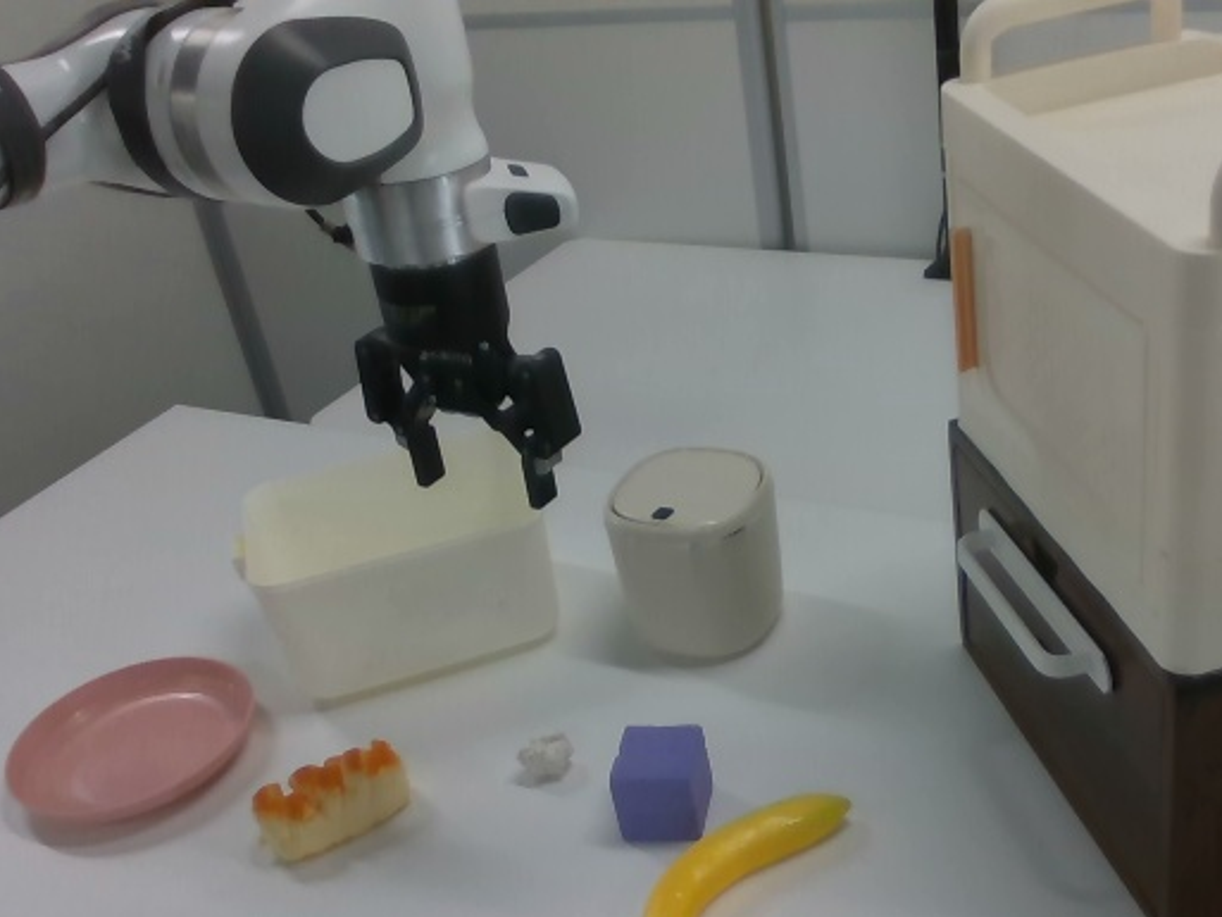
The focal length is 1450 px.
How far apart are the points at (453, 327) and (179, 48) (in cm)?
20.7
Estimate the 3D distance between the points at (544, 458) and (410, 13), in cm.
26.7
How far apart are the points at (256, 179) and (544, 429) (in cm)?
22.7
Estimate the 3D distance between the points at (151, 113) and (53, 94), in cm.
5.0
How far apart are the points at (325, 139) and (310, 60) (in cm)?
3.6
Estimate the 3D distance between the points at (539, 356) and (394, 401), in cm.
13.8
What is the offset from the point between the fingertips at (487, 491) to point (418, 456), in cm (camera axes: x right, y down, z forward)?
-4.5, -2.3, 0.1
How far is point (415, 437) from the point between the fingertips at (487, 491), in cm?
5.8
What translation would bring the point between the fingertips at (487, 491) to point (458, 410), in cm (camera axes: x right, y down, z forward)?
-1.0, -4.8, -4.2
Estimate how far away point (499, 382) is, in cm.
87.2
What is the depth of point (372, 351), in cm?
90.7
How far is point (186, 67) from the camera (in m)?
0.70
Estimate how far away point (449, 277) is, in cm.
82.9
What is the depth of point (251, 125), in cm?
69.0
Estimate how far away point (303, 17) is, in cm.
70.5
